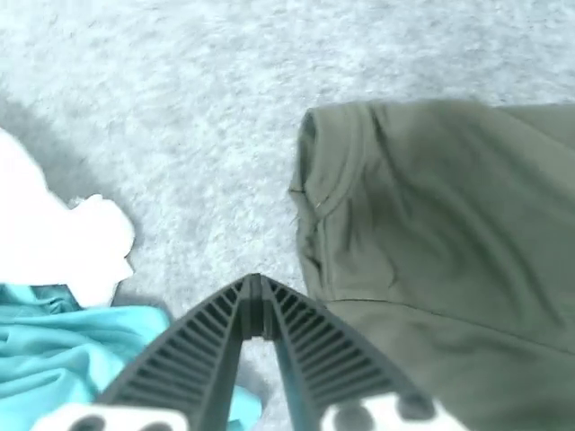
**Order the white shirt at pixel [45, 237] and point [5, 52] by distance to the camera: which is closest? Format: JSON**
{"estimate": "white shirt at pixel [45, 237]"}

**Which lies at a shorter distance from the camera: point [238, 180] or the teal shirt at pixel [63, 360]? Format: JSON**
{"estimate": "teal shirt at pixel [63, 360]"}

**Where along the depth axis is point [309, 206], counting from the camera, in metres? Format: JSON**
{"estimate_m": 0.242}

**What distance separates point [255, 410] from the camera, in metres? Format: JSON**
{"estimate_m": 0.219}

**Tell me the distance from the camera to point [386, 348]. I need it in metres. Format: JSON**
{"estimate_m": 0.226}

**Need depth of point [119, 334] from the camera. I need it in metres. Format: JSON**
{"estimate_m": 0.247}

**What's the camera depth reading for point [67, 347], in metres? Format: JSON**
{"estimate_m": 0.232}

**Tell me how far it is between the white shirt at pixel [45, 237] and the teal shirt at pixel [63, 360]. I need it in metres. Format: JSON**
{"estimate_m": 0.071}

